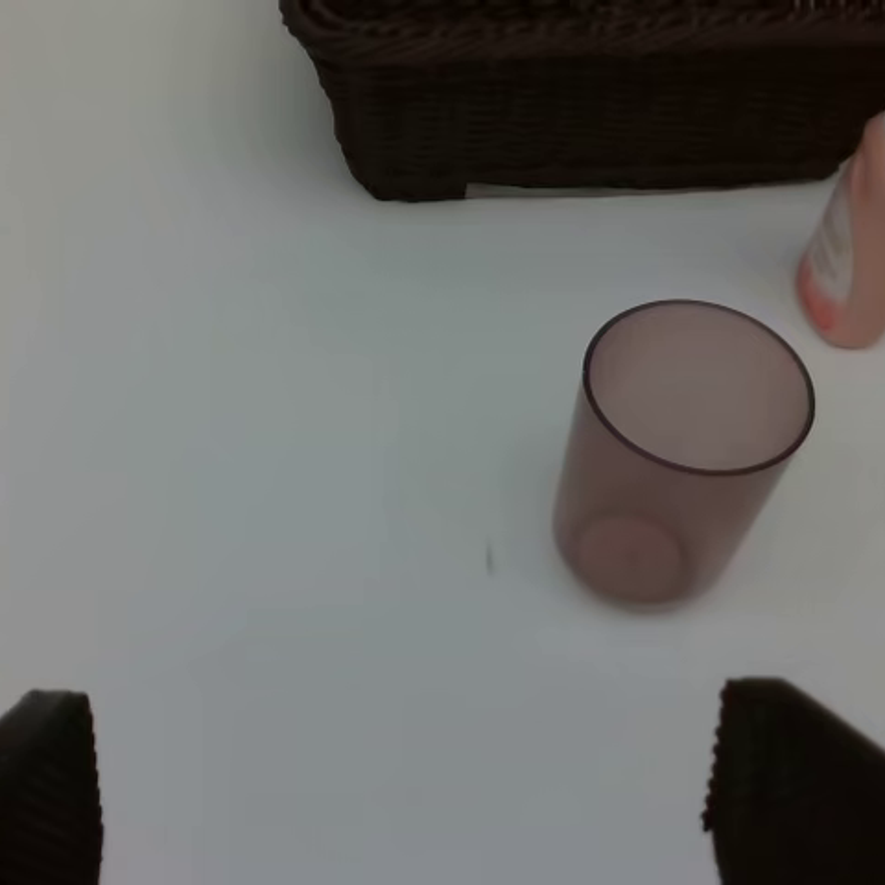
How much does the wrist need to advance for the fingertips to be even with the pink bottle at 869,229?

330 millimeters

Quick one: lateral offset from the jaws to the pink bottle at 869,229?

right by 189 millimeters

